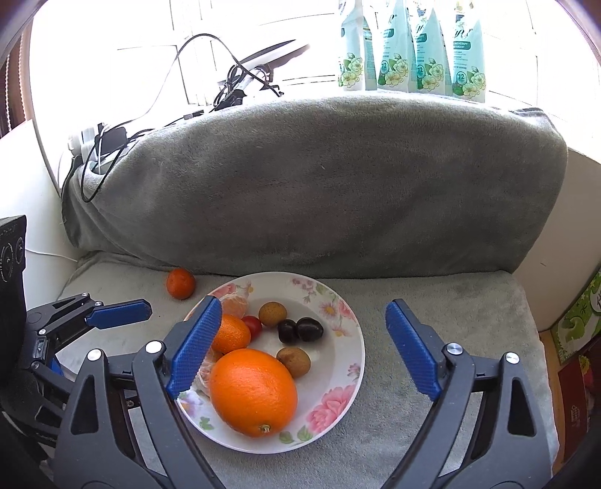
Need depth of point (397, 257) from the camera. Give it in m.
I'd say 0.232 m.
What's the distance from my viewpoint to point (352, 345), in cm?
Depth: 17.2 cm.
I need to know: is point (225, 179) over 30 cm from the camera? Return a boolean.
False
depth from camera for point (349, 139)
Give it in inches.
Approximately 6.4 in.
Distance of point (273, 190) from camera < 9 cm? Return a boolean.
False
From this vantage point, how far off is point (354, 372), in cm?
I'd say 15.3 cm.
